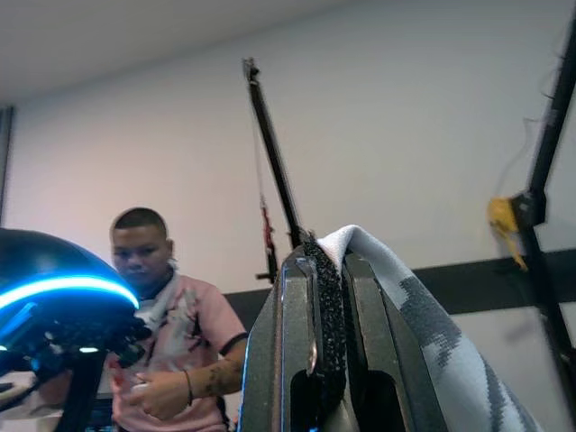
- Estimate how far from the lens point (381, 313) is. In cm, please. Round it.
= 8
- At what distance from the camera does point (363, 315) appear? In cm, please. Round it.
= 8
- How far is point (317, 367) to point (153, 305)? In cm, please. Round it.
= 103
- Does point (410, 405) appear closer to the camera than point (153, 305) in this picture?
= Yes
